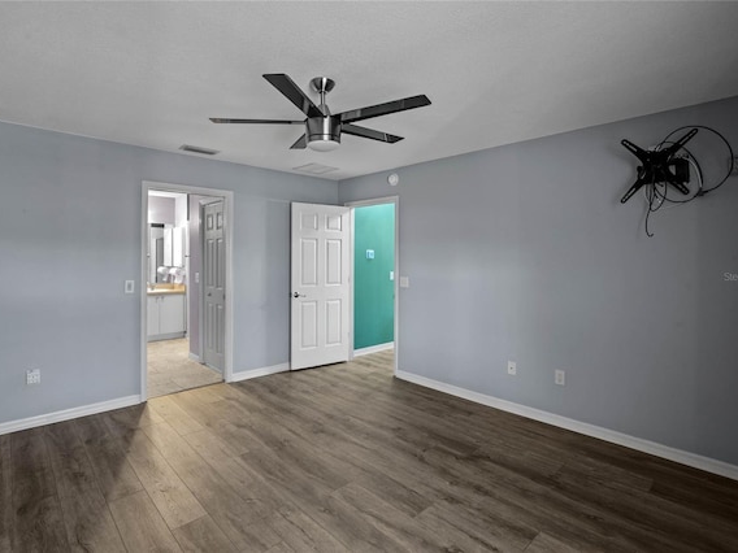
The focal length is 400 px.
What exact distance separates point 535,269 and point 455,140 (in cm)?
142

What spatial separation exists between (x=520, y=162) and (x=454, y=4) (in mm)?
2364

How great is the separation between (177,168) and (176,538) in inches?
137

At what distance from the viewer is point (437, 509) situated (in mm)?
2417

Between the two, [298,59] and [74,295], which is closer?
[298,59]

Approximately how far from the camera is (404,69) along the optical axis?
2.39 metres

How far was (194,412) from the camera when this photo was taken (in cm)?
379

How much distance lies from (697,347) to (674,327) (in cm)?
18

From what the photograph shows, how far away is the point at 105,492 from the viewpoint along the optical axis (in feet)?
8.14

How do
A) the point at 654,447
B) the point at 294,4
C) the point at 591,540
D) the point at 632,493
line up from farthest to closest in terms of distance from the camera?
1. the point at 654,447
2. the point at 632,493
3. the point at 591,540
4. the point at 294,4

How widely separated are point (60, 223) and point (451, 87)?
11.5ft

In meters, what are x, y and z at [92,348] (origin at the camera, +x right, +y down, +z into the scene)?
(-2.60, 0.68, 3.71)

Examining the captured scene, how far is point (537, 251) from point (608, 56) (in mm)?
1828

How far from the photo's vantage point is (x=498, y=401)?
160 inches

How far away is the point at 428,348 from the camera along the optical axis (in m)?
4.71

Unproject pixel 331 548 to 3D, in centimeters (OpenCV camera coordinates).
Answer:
(-19, 140, 207)

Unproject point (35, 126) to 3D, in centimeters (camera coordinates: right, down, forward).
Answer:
(-286, -129, 336)

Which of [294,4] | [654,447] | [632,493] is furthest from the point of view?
[654,447]

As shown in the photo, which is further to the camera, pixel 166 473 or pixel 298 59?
pixel 166 473

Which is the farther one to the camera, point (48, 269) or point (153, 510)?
point (48, 269)

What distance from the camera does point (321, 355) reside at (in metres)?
5.43

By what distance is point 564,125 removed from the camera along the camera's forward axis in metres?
3.43

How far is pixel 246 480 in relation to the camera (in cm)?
266
